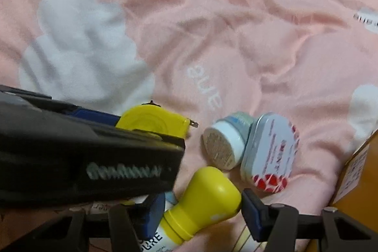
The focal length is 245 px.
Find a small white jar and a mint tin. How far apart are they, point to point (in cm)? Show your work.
Small white jar: pixel (223, 141), depth: about 18.8 cm
Mint tin: pixel (269, 153), depth: about 17.8 cm
Difference in the image plane: about 3.5 cm
Depth difference = 18.8 - 17.8 = 1.0 cm
Distance = sqrt(difference in the image plane^2 + depth difference^2) = sqrt(3.5^2 + 1.0^2) = 3.6 cm
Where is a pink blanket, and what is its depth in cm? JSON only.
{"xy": [240, 31], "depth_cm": 25.3}
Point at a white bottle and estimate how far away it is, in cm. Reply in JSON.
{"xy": [204, 206], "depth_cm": 13.0}
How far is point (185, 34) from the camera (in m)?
0.217
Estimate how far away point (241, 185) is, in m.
0.192
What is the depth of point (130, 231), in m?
0.075
